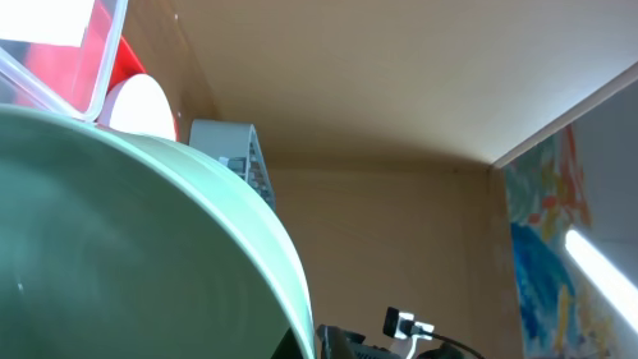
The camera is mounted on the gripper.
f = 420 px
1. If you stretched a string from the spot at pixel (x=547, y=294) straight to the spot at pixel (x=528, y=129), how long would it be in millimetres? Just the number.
1906
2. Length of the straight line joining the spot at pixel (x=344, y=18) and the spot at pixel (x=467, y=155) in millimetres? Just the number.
550
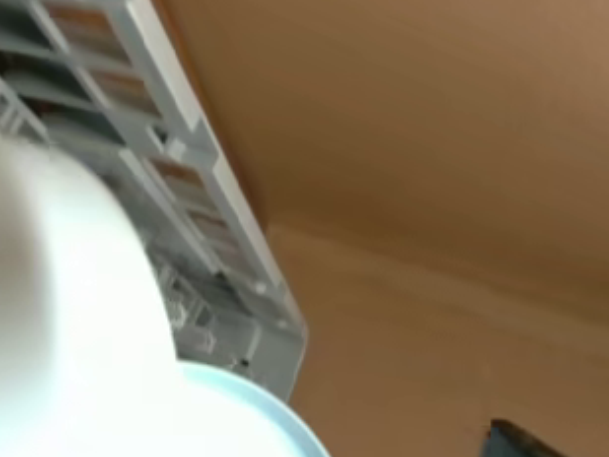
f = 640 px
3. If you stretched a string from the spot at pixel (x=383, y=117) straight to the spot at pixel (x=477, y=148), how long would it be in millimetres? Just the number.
59
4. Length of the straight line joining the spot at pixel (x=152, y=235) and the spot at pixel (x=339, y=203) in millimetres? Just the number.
223
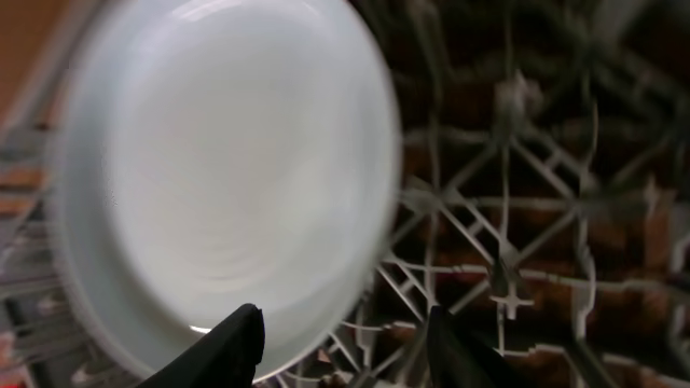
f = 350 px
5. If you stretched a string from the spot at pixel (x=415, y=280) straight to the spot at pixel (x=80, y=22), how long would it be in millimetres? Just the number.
248
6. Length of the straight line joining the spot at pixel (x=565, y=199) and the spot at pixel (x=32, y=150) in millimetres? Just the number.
339
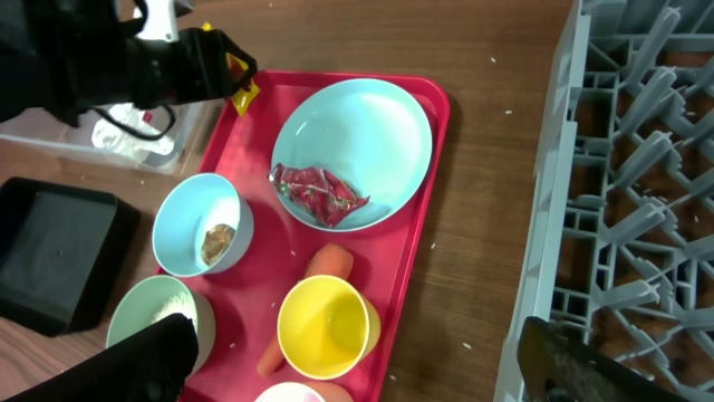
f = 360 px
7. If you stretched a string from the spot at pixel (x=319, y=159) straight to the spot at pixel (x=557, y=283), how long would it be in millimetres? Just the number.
272
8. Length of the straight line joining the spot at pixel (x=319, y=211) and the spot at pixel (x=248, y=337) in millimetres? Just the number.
155
